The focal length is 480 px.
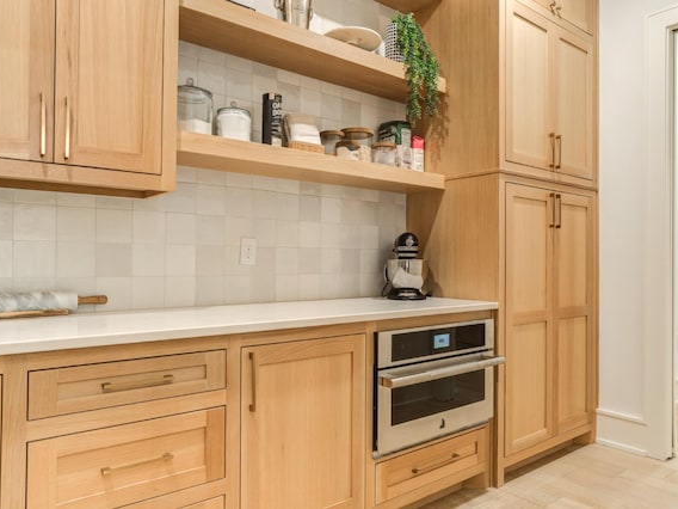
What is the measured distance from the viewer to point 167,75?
159 cm

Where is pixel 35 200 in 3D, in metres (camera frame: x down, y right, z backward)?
(-0.19, -1.05, -1.67)

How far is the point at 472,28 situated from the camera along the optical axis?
2450mm

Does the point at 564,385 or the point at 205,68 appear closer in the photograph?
the point at 205,68

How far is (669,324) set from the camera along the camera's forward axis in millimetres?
2658

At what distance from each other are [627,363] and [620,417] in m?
0.32

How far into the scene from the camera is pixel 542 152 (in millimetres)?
2566

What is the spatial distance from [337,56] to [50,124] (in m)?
1.20

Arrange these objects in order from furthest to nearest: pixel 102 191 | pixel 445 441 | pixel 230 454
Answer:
pixel 445 441 → pixel 102 191 → pixel 230 454

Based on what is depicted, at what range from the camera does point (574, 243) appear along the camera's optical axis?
278 centimetres

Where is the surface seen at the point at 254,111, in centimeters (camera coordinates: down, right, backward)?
(-65, -38, -218)

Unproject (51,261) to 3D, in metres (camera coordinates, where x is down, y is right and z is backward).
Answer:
(0.02, -1.01, -1.70)

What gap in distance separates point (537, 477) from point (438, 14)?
2513 mm

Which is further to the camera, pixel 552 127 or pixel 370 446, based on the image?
pixel 552 127

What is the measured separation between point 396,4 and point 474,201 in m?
1.20

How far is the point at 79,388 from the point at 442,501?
1712 mm

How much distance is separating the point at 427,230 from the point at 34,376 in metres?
1.97

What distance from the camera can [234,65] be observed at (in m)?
2.12

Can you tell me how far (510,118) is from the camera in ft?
7.84

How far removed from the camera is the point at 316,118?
2.40m

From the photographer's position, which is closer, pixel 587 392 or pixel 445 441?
pixel 445 441

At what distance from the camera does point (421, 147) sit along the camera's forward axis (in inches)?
102

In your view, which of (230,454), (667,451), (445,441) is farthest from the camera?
(667,451)
